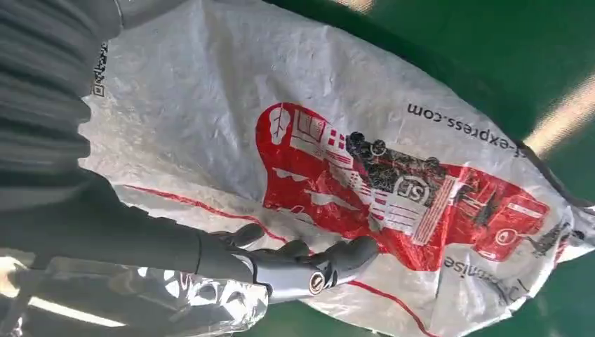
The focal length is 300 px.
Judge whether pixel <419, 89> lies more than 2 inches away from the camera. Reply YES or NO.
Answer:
YES.
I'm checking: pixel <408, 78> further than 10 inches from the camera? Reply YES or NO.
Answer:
NO.
